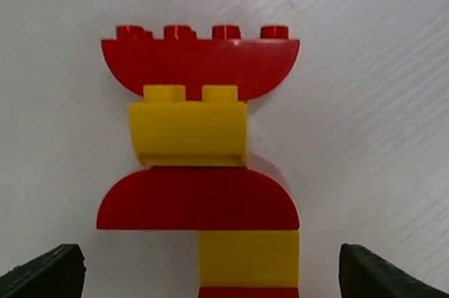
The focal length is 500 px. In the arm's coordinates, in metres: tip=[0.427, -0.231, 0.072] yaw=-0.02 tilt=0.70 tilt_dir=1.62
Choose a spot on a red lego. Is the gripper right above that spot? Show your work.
Red lego: at (255, 65)
Spot straight below the gripper: (209, 247)
Offset right in the picture ≈ 0.014 m
Offset up in the picture ≈ 0.056 m
Picture right, in the arm's axes = (cos(yaw), sin(yaw)) = (cos(-0.02), sin(-0.02)) = (1.000, -0.020)
Picture up, in the arm's axes = (-sin(yaw), cos(yaw)) = (0.020, 1.000)
Move = offset right × picture right + offset up × picture up = 0.014 × (1.000, -0.020) + 0.056 × (0.020, 1.000) = (0.015, 0.056) m
Target = tip + move = (0.427, -0.231) + (0.015, 0.056) = (0.442, -0.175) m
Distance to move = √(0.015² + 0.056²) = 0.058 m
Lined up (within 0.02 m)? 0.058 ≥ 0.02, so no
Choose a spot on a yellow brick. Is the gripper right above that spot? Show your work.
Yellow brick: at (232, 257)
Spot straight below the gripper: (209, 247)
Offset right in the picture ≈ 0.007 m
Offset up in the picture ≈ -0.003 m
Picture right, in the arm's axes = (cos(yaw), sin(yaw)) = (cos(-0.02), sin(-0.02)) = (1.000, -0.020)
Picture up, in the arm's axes = (-sin(yaw), cos(yaw)) = (0.020, 1.000)
Move = offset right × picture right + offset up × picture up = 0.007 × (1.000, -0.020) + (-0.003) × (0.020, 1.000) = (0.007, -0.003) m
Target = tip + move = (0.427, -0.231) + (0.007, -0.003) = (0.434, -0.234) m
Distance to move = √(0.007² + (-0.003)²) = 0.008 m
Lined up (within 0.02 m)? 0.008 < 0.02, so yes
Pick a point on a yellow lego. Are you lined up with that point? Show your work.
Yellow lego: at (176, 130)
Spot straight below the gripper: (209, 247)
Offset right in the picture ≈ -0.007 m
Offset up in the picture ≈ 0.038 m
Picture right, in the arm's axes = (cos(yaw), sin(yaw)) = (cos(-0.02), sin(-0.02)) = (1.000, -0.020)
Picture up, in the arm's axes = (-sin(yaw), cos(yaw)) = (0.020, 1.000)
Move = offset right × picture right + offset up × picture up = -0.007 × (1.000, -0.020) + 0.038 × (0.020, 1.000) = (-0.006, 0.038) m
Target = tip + move = (0.427, -0.231) + (-0.006, 0.038) = (0.421, -0.193) m
Distance to move = √((-0.006)² + 0.038²) = 0.038 m
Lined up (within 0.02 m)? 0.038 ≥ 0.02, so no
